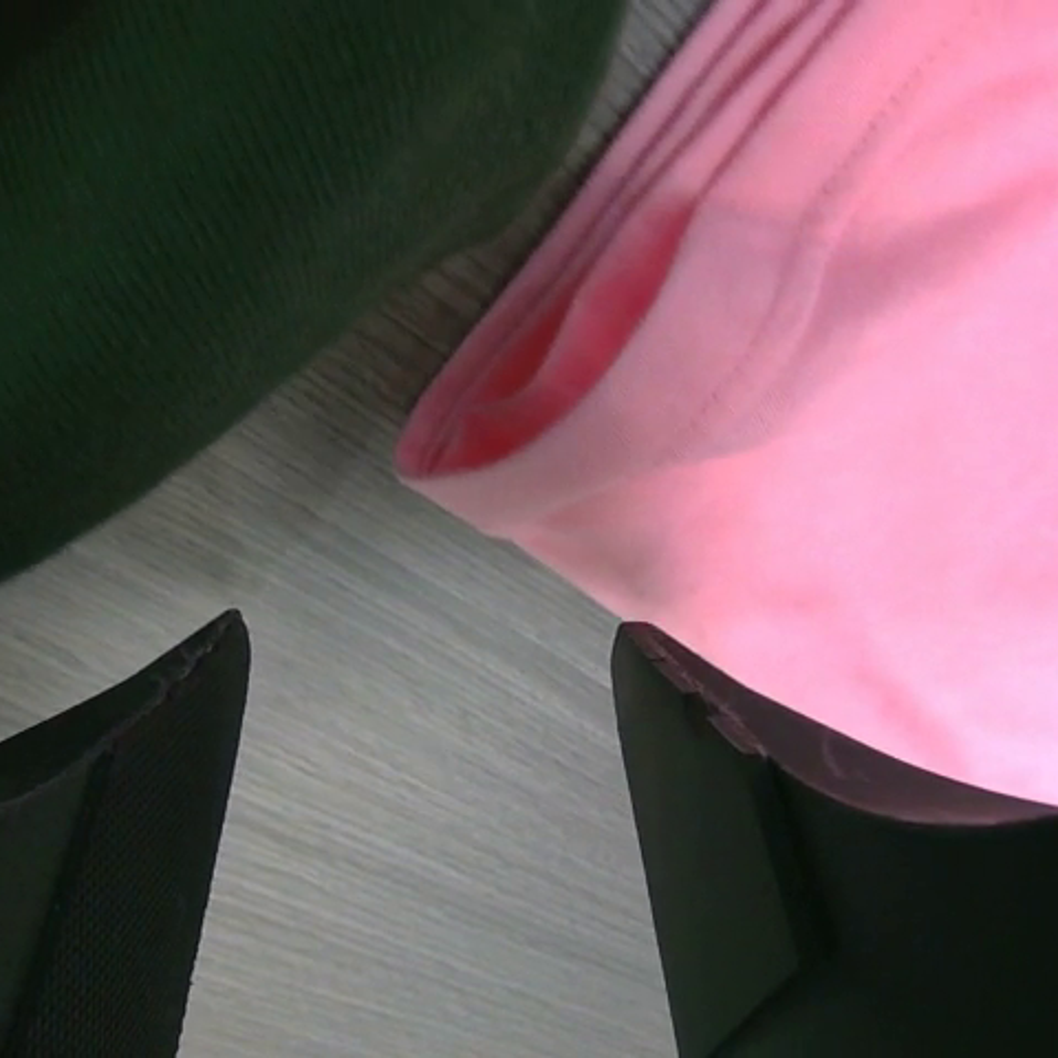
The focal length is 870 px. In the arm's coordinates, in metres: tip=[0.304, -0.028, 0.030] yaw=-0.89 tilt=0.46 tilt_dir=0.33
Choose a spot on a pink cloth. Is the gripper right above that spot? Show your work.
Pink cloth: at (810, 395)
Spot straight below the gripper: (420, 585)
Offset right in the picture: about 0.074 m
Offset up in the picture: about 0.035 m
Picture right, in the arm's axes = (cos(yaw), sin(yaw)) = (cos(-0.89), sin(-0.89)) = (0.629, -0.777)
Picture up, in the arm's axes = (-sin(yaw), cos(yaw)) = (0.777, 0.629)
Move = offset right * picture right + offset up * picture up = 0.074 * (0.629, -0.777) + 0.035 * (0.777, 0.629) = (0.074, -0.035) m
Goal = tip + move = (0.304, -0.028) + (0.074, -0.035) = (0.378, -0.063) m
Length of the move = sqrt(0.074^2 + (-0.035)^2) = 0.082 m
Lined up (within 0.02 m)? 0.082 >= 0.02, so no
